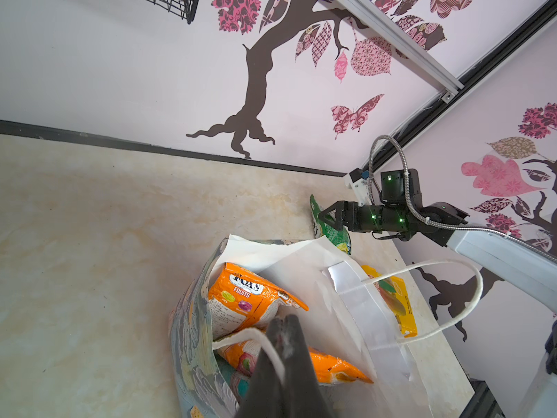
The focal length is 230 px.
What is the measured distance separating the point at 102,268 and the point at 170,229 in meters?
0.119

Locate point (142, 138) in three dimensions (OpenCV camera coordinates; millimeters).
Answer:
(-308, -151, 529)

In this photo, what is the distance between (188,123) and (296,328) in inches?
21.91

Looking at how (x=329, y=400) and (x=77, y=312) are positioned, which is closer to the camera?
(x=329, y=400)

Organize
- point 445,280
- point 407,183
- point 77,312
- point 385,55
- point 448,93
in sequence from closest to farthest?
point 77,312
point 407,183
point 385,55
point 448,93
point 445,280

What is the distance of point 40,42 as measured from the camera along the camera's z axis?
1.139 feet

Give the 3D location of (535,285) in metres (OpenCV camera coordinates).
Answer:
(0.396, 0.110, 0.358)

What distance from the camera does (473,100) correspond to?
709mm

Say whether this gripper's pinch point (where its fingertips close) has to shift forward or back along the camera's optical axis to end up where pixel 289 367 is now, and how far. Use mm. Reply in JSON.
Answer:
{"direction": "back", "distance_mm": 27}

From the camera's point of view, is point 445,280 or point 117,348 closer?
point 117,348

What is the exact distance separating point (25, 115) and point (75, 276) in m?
0.299

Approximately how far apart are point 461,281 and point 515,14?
710 millimetres

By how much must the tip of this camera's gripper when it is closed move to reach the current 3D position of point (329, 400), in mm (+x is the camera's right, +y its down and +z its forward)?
(56, 148, 167)

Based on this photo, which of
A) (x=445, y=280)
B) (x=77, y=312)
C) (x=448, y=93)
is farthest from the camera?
(x=445, y=280)

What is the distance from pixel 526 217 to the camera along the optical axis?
626 millimetres

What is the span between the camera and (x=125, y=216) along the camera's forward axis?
1.393 feet

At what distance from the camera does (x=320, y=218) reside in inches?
23.74

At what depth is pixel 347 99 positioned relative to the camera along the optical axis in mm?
663

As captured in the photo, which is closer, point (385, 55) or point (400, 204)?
point (400, 204)

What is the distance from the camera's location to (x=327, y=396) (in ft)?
0.869

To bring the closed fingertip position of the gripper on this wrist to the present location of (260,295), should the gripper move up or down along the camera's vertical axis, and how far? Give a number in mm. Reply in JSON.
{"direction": "down", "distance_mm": 44}

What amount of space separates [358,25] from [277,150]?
14.18 inches

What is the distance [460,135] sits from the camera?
739 mm

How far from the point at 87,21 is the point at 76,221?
0.945 feet

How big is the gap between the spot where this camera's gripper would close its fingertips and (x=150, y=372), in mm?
345

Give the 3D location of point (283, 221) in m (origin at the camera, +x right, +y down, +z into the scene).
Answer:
(0.014, 0.029, 0.620)

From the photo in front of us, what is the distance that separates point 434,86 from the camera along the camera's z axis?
726mm
